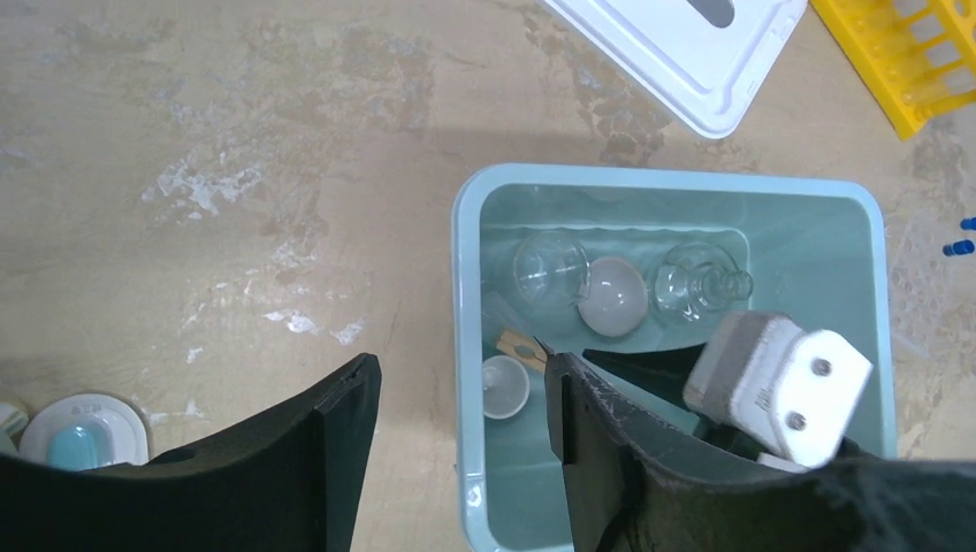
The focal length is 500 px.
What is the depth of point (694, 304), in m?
0.39
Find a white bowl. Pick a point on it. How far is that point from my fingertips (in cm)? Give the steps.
Where the fingertips would meet: pixel (469, 364), depth ~ 14.8 cm
White bowl: pixel (615, 305), depth ~ 40.8 cm
Forward = object depth - fingertip depth = 40.8 - 14.8 = 26.0 cm
Right of the fingertips ~ 10.6 cm
Down from the fingertips ~ -0.5 cm
Total distance = sqrt(forward**2 + right**2 + down**2) = sqrt(26.0**2 + 10.6**2 + (-0.5)**2) = 28.1 cm
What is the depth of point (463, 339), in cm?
24.5
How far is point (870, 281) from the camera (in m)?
0.32
